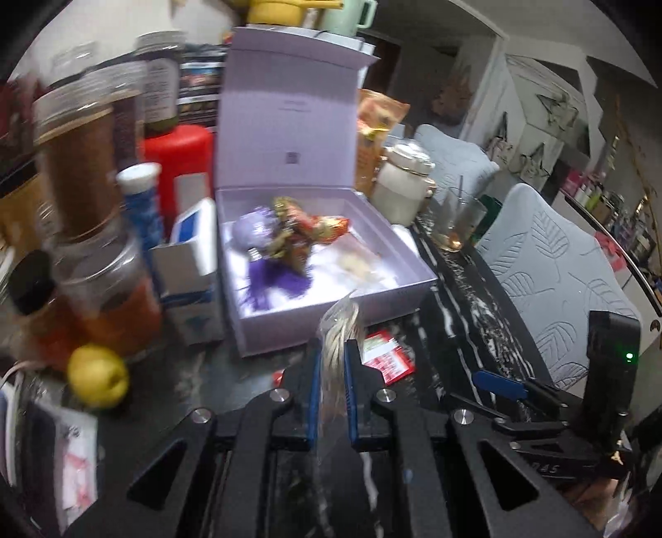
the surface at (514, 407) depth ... 9.2 inches.
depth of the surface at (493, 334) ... 12.7 inches.
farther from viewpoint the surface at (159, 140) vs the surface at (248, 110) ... The surface at (248, 110).
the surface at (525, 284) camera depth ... 16.9 inches.
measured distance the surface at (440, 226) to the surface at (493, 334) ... 9.0 inches.
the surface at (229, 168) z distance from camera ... 12.1 inches.
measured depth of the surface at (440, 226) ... 17.6 inches.
